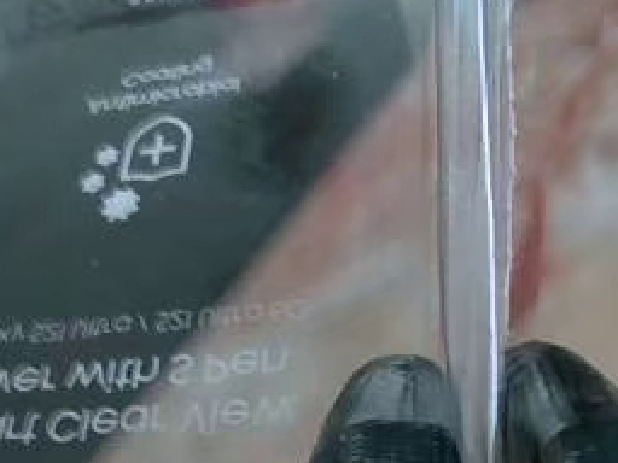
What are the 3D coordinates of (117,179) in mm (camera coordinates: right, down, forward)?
(-27, -7, 143)

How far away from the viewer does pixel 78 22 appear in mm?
159

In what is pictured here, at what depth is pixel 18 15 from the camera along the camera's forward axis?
0.164 meters

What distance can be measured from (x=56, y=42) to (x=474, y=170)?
8.2 cm

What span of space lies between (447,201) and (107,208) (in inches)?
2.22

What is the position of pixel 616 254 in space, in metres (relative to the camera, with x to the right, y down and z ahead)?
(0.118, 0.009, 0.368)

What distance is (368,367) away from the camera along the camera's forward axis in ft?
0.260

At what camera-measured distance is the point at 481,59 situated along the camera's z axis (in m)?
0.111

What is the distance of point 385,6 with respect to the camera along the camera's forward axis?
147 millimetres

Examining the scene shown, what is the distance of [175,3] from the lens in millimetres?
156

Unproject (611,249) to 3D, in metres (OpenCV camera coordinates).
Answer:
(0.117, 0.007, 0.370)

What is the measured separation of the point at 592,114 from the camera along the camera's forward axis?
504mm

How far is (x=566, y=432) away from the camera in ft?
0.248

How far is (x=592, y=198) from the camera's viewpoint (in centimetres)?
41.5
